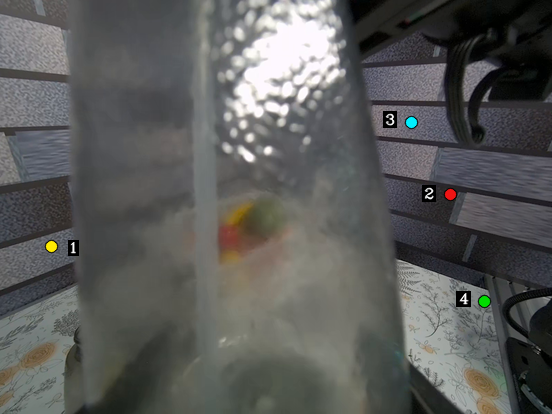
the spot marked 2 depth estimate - 23.6 inches
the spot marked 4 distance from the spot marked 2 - 9.2 inches
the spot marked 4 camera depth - 20.2 inches
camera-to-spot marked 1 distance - 17.9 inches
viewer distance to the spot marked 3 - 23.8 inches
